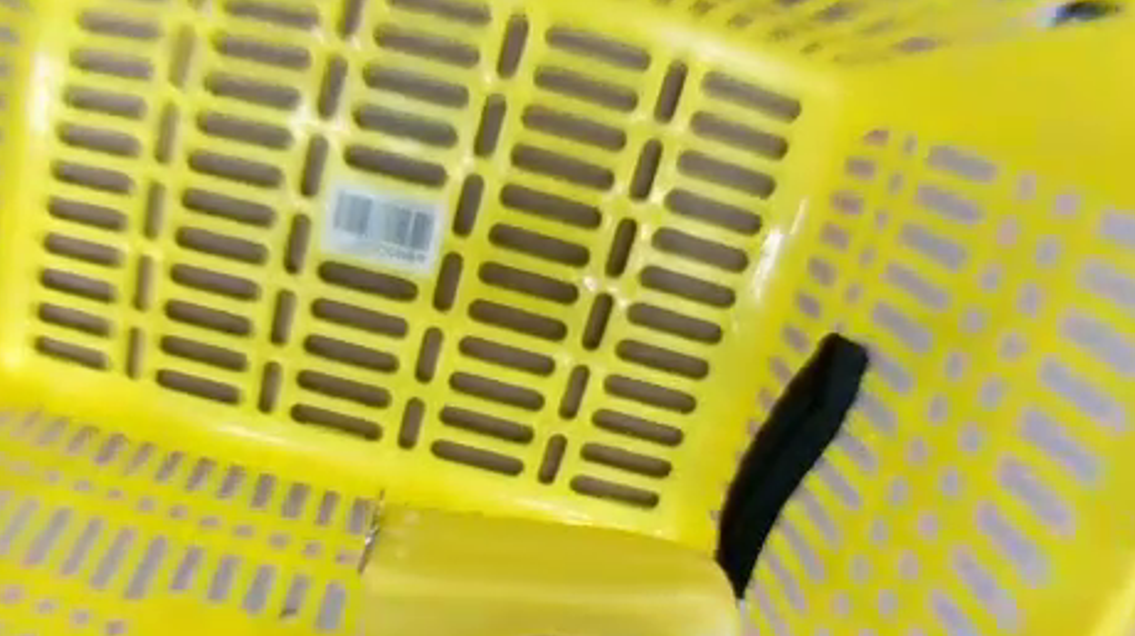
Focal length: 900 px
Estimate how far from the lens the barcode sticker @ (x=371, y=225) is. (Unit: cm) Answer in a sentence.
The barcode sticker @ (x=371, y=225) is at a depth of 27.2 cm.
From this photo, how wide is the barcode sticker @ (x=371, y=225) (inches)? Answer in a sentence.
The barcode sticker @ (x=371, y=225) is approximately 0.8 in in width.
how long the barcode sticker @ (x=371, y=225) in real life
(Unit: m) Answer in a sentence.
In the real world, the longest dimension of the barcode sticker @ (x=371, y=225) is about 0.036 m.
